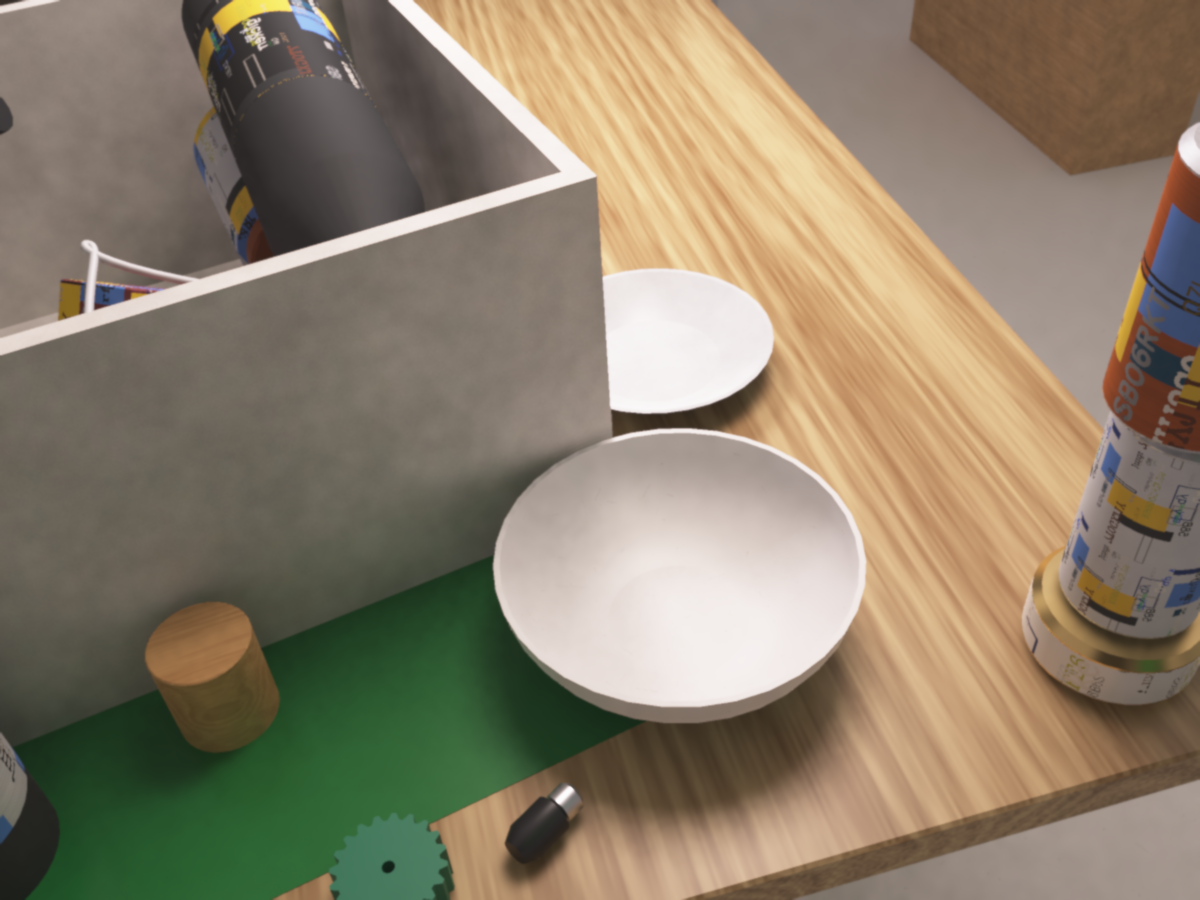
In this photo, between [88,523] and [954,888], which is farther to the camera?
[954,888]

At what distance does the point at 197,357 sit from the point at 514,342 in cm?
15.3

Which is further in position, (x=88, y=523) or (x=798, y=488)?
(x=798, y=488)

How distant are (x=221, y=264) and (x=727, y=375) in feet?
1.373

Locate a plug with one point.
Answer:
[543, 823]

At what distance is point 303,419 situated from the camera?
1.770 ft

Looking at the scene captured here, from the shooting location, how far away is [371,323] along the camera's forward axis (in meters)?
0.525

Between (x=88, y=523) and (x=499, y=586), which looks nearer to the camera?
(x=88, y=523)

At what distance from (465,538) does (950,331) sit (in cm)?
37.5

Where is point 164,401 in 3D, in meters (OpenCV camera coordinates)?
(-0.191, -0.021, 0.500)

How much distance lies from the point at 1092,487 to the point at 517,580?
283 mm

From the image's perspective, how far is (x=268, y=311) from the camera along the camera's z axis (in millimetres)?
497

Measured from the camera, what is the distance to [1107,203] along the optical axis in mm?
2572

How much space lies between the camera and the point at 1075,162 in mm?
2642

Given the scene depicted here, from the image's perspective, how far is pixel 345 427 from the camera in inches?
21.80

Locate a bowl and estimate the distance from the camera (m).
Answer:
(679,574), 0.634 m

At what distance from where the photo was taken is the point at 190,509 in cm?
54.1

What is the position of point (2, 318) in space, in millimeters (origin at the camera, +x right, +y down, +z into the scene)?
(-441, -97, 843)

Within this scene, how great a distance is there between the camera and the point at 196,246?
2.881 ft
